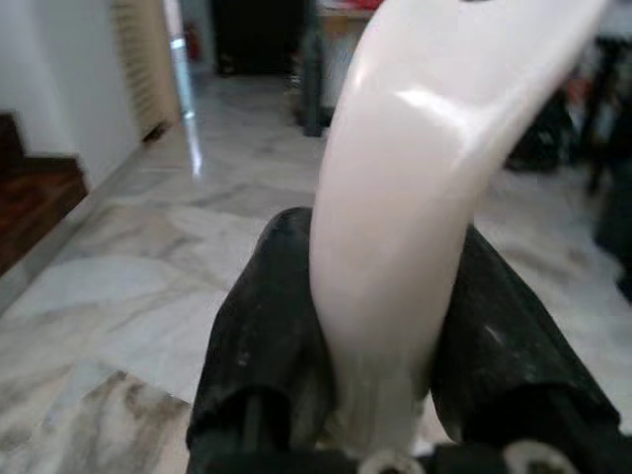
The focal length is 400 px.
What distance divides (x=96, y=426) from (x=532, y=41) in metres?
1.069

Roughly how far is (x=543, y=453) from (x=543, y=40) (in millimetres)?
74

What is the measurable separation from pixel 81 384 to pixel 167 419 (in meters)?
0.251

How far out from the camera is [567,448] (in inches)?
2.62

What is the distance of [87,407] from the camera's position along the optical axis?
0.912 m

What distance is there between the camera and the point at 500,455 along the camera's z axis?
2.99 inches

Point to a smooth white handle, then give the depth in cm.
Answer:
[415, 158], 8.3 cm

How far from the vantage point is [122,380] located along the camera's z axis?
3.184ft

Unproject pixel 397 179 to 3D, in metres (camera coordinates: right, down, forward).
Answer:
(0.017, -0.011, 0.085)

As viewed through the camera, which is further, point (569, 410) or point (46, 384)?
point (46, 384)

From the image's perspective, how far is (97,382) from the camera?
0.965m

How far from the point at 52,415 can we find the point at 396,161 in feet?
3.631

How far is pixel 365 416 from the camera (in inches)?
2.75

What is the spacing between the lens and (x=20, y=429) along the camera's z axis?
873 millimetres

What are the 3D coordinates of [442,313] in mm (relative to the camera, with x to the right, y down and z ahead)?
(21, 14, 68)

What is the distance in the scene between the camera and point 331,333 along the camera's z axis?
0.066 meters

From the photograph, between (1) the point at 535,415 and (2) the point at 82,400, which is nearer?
(1) the point at 535,415
